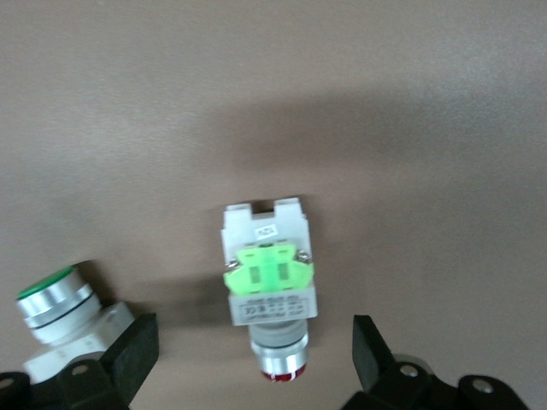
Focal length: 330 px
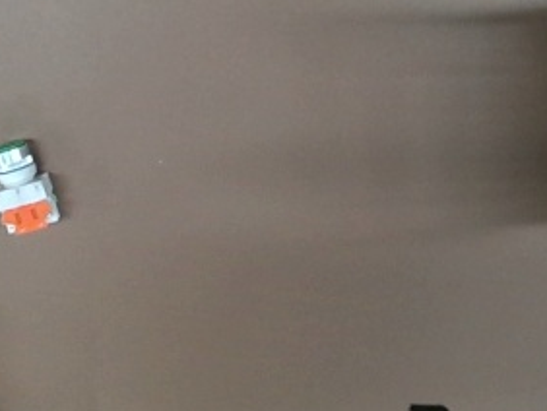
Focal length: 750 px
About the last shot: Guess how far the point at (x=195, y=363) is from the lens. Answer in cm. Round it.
61cm
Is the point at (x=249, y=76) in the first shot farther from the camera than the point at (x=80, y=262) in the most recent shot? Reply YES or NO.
NO
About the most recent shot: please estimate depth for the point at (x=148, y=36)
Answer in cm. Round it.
53cm
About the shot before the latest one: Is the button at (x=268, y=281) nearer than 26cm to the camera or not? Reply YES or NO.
YES
